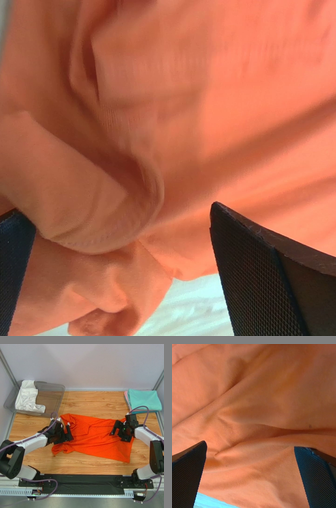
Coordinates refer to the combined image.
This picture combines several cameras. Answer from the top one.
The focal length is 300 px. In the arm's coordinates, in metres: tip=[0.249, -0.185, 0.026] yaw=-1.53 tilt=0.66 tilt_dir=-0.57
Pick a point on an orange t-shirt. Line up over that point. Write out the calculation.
Orange t-shirt: pixel (241, 105)
Spot straight below the gripper: (119, 206)
Offset right in the picture ~ 0.086 m
Offset up in the picture ~ 0.045 m
Picture right, in the arm's axes = (cos(yaw), sin(yaw)) = (cos(-1.53), sin(-1.53)) = (0.041, -0.999)
Picture up, in the arm's axes = (-sin(yaw), cos(yaw)) = (0.999, 0.041)
Move = offset right * picture right + offset up * picture up = 0.086 * (0.041, -0.999) + 0.045 * (0.999, 0.041) = (0.048, -0.084) m
New position = tip + move = (0.249, -0.185) + (0.048, -0.084) = (0.297, -0.269) m
Length of the move = sqrt(0.048**2 + (-0.084)**2) = 0.097 m
Lined up to begin with (within 0.02 m)? 0.097 >= 0.02, so no
